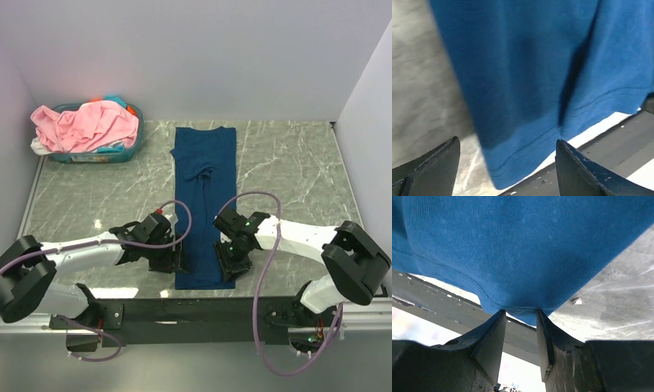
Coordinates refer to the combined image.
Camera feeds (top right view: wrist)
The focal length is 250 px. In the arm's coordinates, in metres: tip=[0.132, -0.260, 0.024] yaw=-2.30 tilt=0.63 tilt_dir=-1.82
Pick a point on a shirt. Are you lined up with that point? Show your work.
Shirt: at (555, 43)
Spot straight below the gripper: (498, 135)
Error right in the picture ≈ 0.042 m
Error up in the picture ≈ 0.051 m
Picture right, in the arm's axes = (cos(yaw), sin(yaw)) = (cos(-2.30), sin(-2.30)) = (-0.666, -0.746)
Picture up, in the arm's axes = (-sin(yaw), cos(yaw)) = (0.746, -0.666)
Move = error right × picture right + error up × picture up = 0.042 × (-0.666, -0.746) + 0.051 × (0.746, -0.666) = (0.010, -0.065) m
New position = tip + move = (0.132, -0.260) + (0.010, -0.065) = (0.142, -0.325) m
Distance to move = √(0.010² + (-0.065)²) = 0.066 m
Lined up (within 0.02 m)? 0.066 ≥ 0.02, so no
